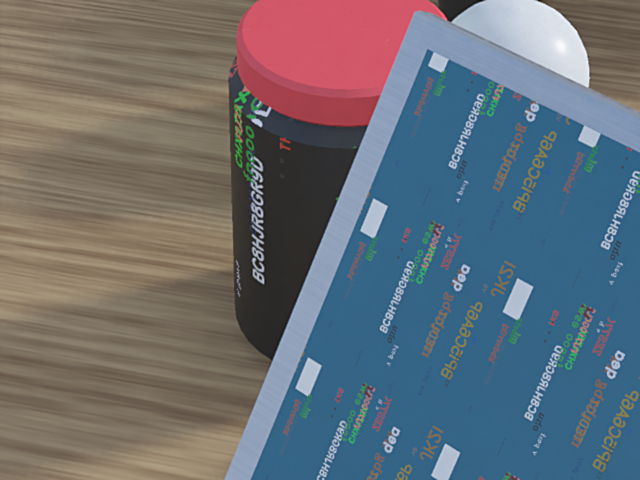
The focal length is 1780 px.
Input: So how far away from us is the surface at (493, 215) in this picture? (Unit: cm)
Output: 50.2
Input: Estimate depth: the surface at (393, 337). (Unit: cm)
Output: 52.0
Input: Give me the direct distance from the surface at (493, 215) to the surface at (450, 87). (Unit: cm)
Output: 3.9
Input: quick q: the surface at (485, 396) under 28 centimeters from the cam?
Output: no
